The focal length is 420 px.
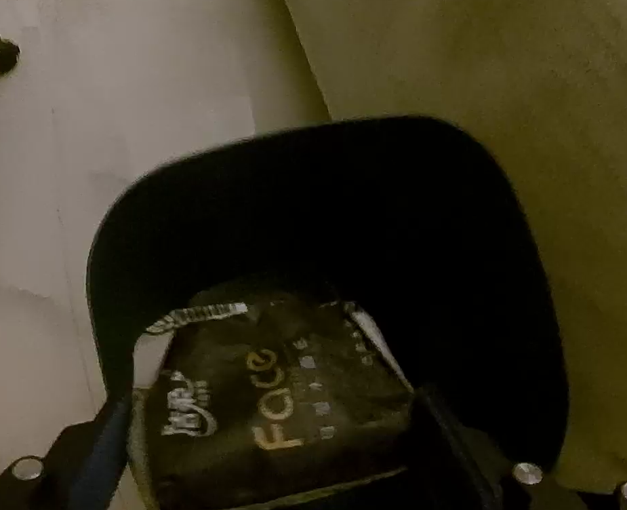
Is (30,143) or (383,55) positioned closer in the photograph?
(383,55)

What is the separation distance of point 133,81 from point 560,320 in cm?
50.5

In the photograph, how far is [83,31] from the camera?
45.1cm

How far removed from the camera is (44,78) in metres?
0.424

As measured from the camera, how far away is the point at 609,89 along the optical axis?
144 millimetres

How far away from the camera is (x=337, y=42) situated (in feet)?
1.164

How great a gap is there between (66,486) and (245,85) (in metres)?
0.499

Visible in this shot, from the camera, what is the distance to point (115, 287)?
6.24 inches

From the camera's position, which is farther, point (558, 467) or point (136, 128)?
point (136, 128)

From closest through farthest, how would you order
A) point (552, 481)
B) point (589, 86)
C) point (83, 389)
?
point (552, 481)
point (589, 86)
point (83, 389)

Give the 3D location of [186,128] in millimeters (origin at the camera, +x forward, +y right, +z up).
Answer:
(456, -146, 150)

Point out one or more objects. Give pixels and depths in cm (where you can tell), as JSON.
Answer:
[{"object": "black round-cornered plastic bin", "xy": [448, 234]}, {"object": "pale floor", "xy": [75, 98], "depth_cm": 43.0}]

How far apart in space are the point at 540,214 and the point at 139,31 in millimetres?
525

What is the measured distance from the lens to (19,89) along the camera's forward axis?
413mm

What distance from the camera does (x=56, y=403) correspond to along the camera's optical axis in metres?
0.361

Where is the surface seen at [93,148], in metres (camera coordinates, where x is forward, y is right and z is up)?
(0.424, -0.252, 0.127)

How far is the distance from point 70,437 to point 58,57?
0.552 metres

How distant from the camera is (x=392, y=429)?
0.098 meters
